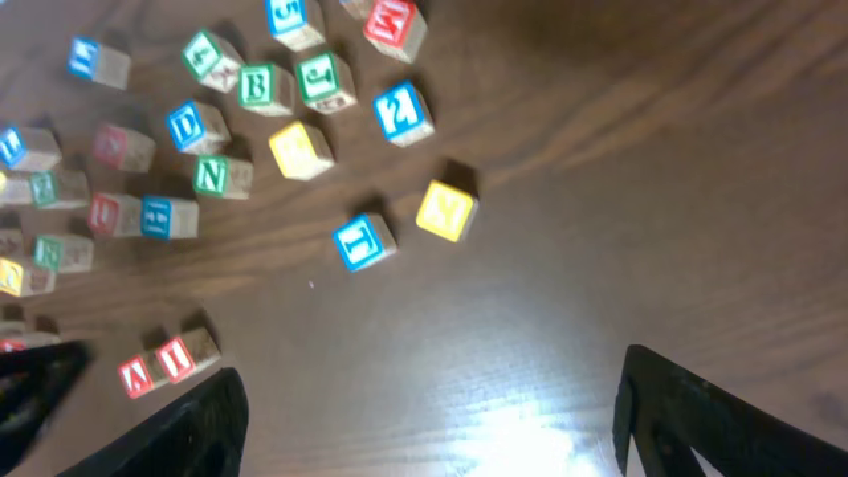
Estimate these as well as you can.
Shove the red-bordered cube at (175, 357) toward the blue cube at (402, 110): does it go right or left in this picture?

Right

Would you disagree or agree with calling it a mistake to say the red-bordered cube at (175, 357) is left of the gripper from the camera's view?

Disagree

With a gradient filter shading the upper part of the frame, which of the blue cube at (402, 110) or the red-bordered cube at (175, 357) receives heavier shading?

The blue cube

